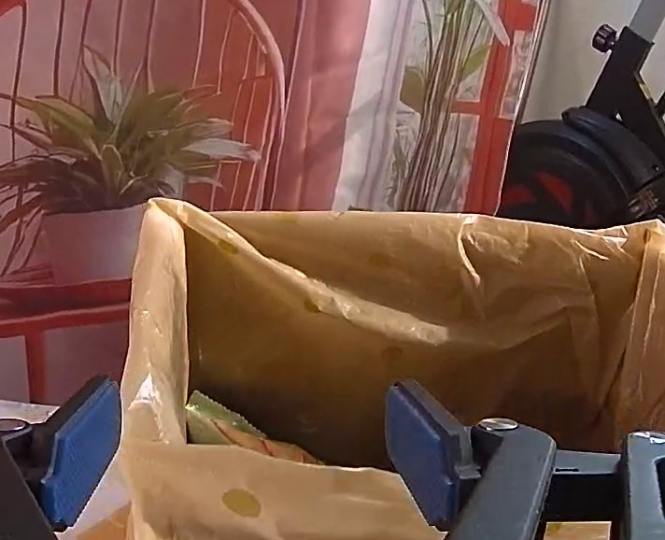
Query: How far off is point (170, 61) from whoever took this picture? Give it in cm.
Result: 64.1 cm or so.
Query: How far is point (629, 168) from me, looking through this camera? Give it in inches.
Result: 47.5 in from the camera.
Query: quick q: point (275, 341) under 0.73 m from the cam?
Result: yes
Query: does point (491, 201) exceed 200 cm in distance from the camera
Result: no
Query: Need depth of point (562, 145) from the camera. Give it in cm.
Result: It's roughly 130.0 cm from the lens.
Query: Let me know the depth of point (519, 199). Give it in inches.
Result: About 55.8 in.
